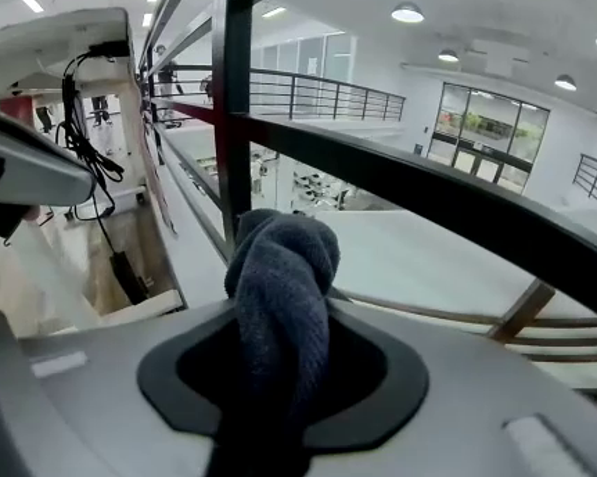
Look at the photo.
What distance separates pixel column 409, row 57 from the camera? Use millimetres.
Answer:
about 4683mm
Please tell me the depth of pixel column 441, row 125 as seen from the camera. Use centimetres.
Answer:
about 557.0cm
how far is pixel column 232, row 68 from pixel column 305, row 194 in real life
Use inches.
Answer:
about 192.9in
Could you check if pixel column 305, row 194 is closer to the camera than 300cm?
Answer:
no
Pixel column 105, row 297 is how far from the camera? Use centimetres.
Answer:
about 60.8cm
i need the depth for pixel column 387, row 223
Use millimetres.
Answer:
about 1778mm
